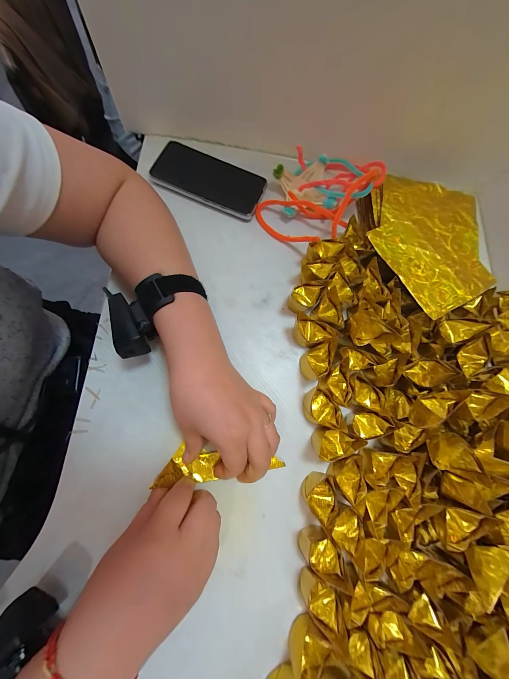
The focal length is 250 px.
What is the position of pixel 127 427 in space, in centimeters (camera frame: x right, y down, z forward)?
(-14.6, 10.1, 29.1)

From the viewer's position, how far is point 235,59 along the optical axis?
199 mm

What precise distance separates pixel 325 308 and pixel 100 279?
1064 mm

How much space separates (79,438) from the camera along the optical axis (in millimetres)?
285

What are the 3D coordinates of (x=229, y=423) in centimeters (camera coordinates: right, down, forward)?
(-2.3, 7.8, 23.5)

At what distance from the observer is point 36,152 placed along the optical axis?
0.682 ft

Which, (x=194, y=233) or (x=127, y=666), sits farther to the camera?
(x=194, y=233)

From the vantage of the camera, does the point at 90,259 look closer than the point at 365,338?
No

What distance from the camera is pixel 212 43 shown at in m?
0.196

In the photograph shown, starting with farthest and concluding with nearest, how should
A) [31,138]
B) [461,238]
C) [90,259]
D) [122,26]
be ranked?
[90,259] → [461,238] → [122,26] → [31,138]

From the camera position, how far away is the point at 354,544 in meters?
0.266

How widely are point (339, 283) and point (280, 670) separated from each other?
42.0 cm

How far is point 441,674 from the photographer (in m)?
0.241

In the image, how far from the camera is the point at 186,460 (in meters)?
0.281

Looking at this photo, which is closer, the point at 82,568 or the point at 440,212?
the point at 82,568

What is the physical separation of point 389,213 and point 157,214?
312 millimetres

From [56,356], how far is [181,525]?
265mm

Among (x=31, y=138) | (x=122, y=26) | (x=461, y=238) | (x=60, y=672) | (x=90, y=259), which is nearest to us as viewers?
(x=60, y=672)

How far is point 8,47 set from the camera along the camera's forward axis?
48.5 cm

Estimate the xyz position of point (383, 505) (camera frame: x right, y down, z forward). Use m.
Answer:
(0.143, 0.186, 0.284)

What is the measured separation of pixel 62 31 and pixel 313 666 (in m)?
1.219

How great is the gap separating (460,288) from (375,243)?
0.400 feet

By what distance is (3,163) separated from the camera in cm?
18.9
